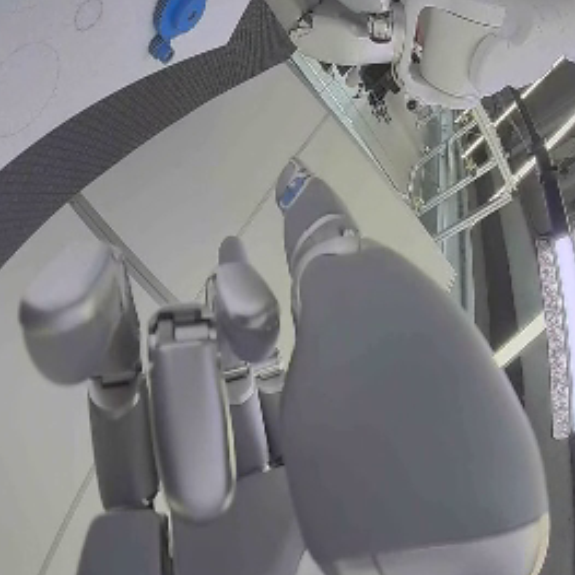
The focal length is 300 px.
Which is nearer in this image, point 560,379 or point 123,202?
point 560,379

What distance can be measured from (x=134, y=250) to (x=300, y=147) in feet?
2.668

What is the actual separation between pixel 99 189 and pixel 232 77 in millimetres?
530

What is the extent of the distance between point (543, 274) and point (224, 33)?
0.734 m

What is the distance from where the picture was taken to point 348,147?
129.4 cm

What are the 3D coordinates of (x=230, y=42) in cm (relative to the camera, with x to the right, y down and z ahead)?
(-9.6, -30.5, 40.2)

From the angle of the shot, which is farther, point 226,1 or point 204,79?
point 204,79

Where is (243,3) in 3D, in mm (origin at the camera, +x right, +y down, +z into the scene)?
(-67, -304, 328)

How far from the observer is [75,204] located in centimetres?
73.2

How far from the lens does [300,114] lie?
4.291 feet

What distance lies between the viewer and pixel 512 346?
1.279 meters

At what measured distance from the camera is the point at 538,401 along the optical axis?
67.35 inches

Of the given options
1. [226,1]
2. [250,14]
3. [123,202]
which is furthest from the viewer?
[123,202]

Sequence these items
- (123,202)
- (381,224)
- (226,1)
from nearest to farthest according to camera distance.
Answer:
1. (226,1)
2. (123,202)
3. (381,224)

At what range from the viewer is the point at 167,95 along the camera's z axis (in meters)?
0.372

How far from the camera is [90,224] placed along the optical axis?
30.05 inches

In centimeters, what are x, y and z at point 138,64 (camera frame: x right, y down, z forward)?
(-15.9, -18.3, 25.7)

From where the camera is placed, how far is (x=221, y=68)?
0.457m

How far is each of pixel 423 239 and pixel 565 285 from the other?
2.814 ft

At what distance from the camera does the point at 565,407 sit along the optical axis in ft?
1.301

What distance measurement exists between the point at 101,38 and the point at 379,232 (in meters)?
1.263

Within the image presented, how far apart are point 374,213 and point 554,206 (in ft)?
2.745
